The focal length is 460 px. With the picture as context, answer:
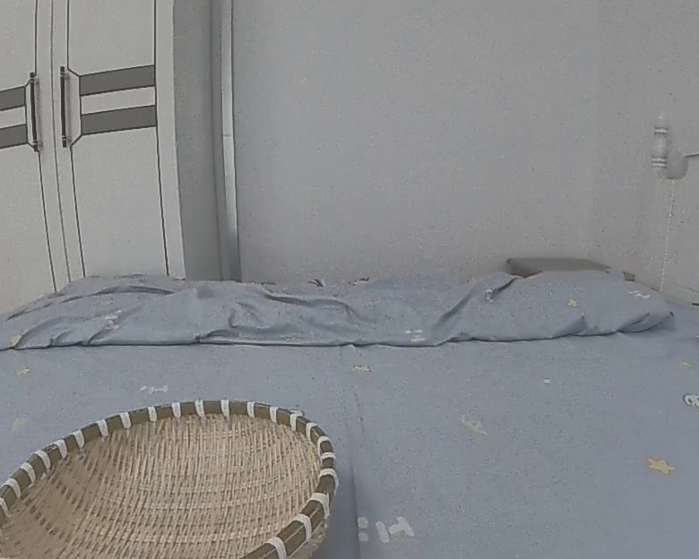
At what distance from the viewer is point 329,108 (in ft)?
5.936

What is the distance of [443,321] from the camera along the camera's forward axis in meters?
0.891

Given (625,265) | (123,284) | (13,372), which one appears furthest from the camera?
(625,265)

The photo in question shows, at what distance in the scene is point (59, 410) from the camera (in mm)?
578

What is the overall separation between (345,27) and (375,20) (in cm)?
11.9

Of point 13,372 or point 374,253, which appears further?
point 374,253

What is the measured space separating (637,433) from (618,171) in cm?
152.4

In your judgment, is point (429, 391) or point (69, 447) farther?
point (429, 391)

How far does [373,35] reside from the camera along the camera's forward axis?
176.7 cm

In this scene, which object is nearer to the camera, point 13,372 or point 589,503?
point 589,503

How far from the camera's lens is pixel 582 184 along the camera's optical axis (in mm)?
1914

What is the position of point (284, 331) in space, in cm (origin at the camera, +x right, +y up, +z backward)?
(-12.4, -9.8, -87.9)

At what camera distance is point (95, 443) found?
397 mm

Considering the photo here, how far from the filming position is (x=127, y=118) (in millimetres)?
1282

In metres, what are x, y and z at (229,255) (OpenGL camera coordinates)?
(-0.482, 0.102, -1.871)

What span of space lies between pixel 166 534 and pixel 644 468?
0.498 metres

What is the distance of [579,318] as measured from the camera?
91.0cm

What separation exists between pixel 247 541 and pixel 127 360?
1.761 ft

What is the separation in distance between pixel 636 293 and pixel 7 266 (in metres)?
1.830

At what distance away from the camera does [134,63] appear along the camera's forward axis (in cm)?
125.4

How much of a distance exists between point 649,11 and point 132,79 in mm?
1732

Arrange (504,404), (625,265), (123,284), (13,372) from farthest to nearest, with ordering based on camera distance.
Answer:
(625,265), (123,284), (13,372), (504,404)

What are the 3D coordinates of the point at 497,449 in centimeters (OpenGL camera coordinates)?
(16.8, -18.8, -48.6)
